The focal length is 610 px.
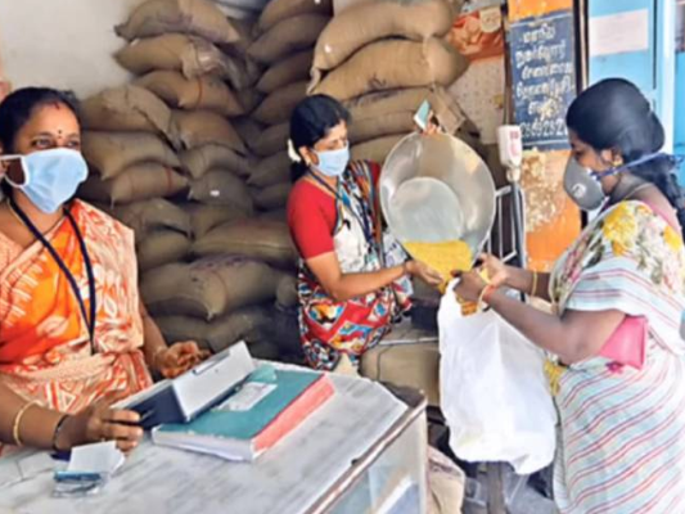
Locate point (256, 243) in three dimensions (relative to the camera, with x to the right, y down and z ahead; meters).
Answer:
(-0.36, -0.06, 2.59)

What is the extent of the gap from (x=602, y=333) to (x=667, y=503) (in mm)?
405

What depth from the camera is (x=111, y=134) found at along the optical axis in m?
2.46

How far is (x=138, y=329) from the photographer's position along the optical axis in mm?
1321

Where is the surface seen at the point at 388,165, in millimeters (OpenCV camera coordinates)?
(118, -233, 1554)

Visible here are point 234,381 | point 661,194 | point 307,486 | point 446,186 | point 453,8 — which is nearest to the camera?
point 307,486

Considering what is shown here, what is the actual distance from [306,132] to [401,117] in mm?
558

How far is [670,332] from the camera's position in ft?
3.93

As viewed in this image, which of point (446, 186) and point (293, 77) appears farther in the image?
point (293, 77)

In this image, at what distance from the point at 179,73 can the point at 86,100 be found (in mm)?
390

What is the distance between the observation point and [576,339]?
1.15 meters

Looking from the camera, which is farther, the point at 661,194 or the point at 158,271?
the point at 158,271

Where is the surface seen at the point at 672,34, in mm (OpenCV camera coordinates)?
(1096, -740, 1994)

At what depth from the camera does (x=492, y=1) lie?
220cm

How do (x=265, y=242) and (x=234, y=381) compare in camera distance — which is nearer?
(x=234, y=381)

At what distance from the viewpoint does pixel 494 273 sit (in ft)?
4.58

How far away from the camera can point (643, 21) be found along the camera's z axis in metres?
1.96

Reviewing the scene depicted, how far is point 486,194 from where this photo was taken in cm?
141

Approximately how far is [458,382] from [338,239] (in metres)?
0.55

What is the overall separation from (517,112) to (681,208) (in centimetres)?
96

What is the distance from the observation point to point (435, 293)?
210 centimetres

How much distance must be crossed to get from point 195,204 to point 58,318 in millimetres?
1744

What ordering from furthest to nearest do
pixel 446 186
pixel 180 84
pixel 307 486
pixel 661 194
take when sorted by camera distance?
pixel 180 84, pixel 446 186, pixel 661 194, pixel 307 486
